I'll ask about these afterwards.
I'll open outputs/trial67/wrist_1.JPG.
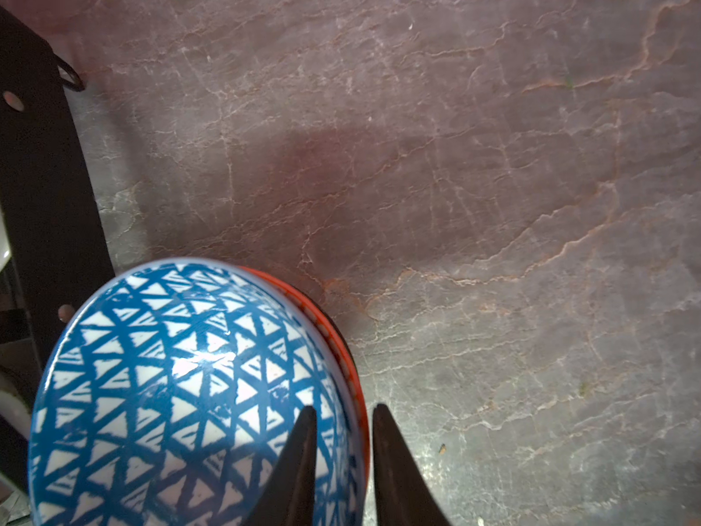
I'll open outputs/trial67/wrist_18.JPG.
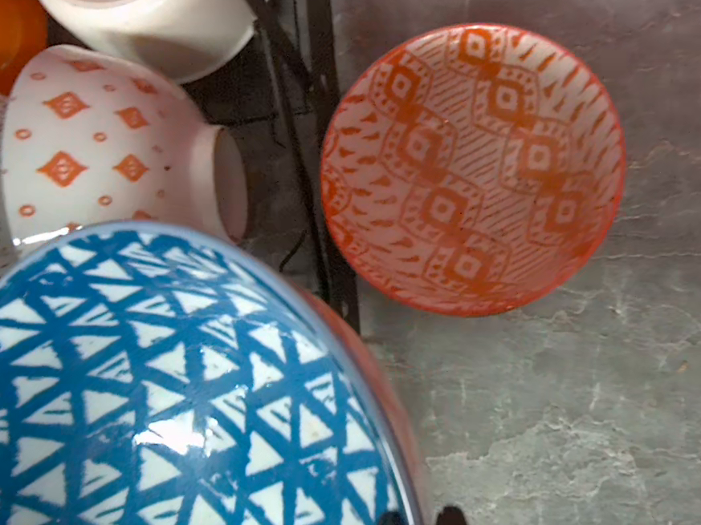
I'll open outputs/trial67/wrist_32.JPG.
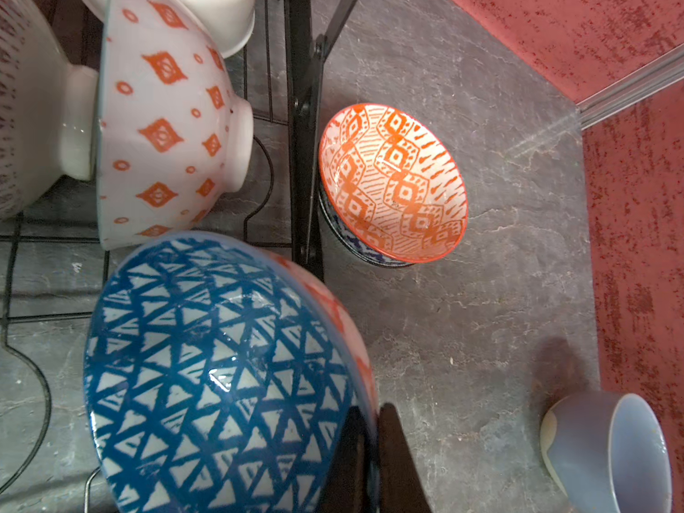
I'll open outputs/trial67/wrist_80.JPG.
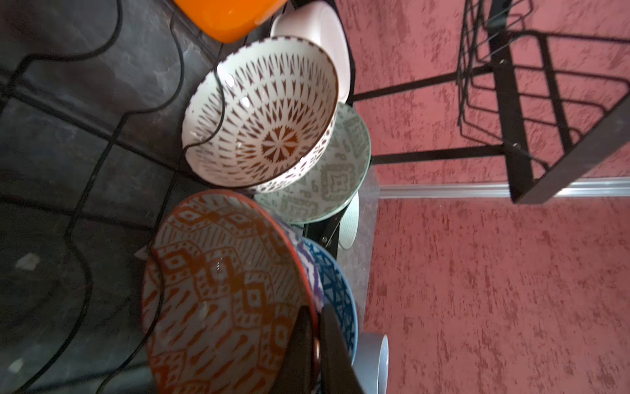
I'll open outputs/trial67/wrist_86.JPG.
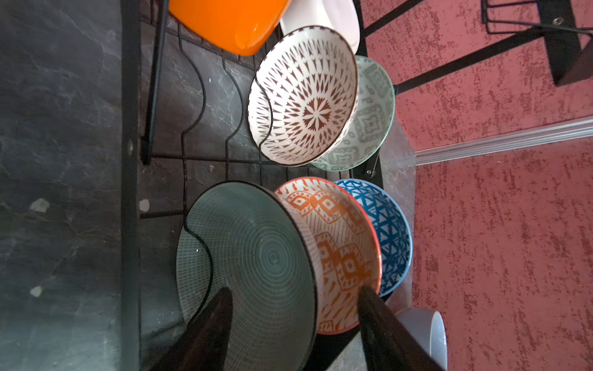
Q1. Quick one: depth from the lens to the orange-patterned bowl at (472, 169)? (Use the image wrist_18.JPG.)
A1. Close to 0.250 m.

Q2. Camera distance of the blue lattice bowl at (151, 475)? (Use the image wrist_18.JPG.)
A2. Approximately 0.152 m.

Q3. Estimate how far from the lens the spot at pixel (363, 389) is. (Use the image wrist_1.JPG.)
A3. I'd estimate 0.183 m.

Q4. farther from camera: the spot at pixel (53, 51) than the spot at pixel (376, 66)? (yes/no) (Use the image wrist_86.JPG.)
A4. No

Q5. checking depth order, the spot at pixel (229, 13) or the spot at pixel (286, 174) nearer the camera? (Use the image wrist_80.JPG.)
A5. Pretty sure it's the spot at pixel (286, 174).

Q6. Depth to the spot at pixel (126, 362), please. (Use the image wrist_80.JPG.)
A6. Looks like 0.120 m.

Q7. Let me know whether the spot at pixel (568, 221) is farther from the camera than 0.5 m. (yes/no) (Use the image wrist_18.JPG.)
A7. No

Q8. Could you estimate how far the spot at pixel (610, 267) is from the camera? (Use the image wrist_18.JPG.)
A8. 0.255 m.

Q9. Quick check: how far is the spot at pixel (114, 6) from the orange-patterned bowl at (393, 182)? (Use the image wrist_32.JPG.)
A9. Just about 0.195 m.

